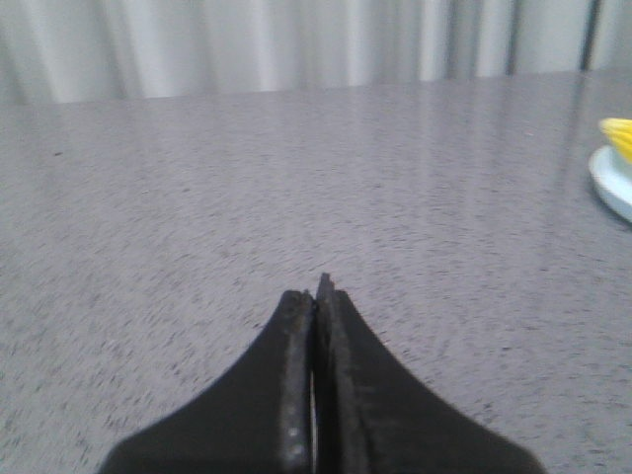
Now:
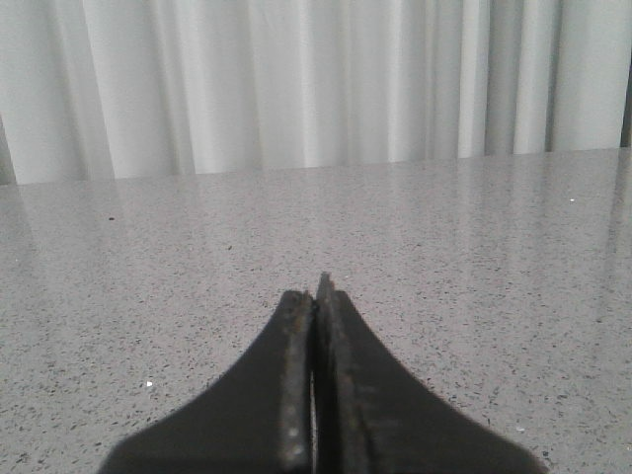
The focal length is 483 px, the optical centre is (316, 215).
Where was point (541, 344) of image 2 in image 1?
[490, 294]
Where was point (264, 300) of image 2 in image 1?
[223, 250]
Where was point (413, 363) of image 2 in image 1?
[368, 317]
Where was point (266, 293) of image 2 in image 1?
[225, 242]
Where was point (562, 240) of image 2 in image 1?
[515, 180]
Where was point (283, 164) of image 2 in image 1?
[240, 87]
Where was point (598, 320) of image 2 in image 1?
[544, 268]
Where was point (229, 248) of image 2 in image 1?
[186, 190]
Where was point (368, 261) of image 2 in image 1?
[328, 204]
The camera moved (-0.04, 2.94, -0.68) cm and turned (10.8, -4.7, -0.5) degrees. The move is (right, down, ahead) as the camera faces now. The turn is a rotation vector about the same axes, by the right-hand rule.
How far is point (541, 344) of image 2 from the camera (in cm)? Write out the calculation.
In image 1: (490, 294)
Lens distortion: small
Without the rotation = (490, 294) rotated by (-10.8, 4.7, 0.5) degrees = (546, 398)
Parallax in y = 398 - 344 = 54 px
Pixels from centre = 398 - 215 = 183 px
Depth = (focal length * move down - pixels from centre * move ahead) / parallax = (483 * 2.94 - 183 * (-0.68)) / 54 = (1420.02 - (-124.44)) / 54 = 1544.46 / 54 = 28.6 cm
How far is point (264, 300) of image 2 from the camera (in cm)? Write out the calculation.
In image 1: (223, 250)
Lens distortion: small
Without the rotation = (223, 250) rotated by (-10.8, 4.7, 0.5) degrees = (261, 342)
Parallax in y = 342 - 300 = 42 px
Pixels from centre = 342 - 215 = 127 px
Depth = (focal length * move down - pixels from centre * move ahead) / parallax = (483 * 2.94 - 127 * (-0.68)) / 42 = (1420.02 - (-86.36)) / 42 = 1506.38 / 42 = 35.9 cm
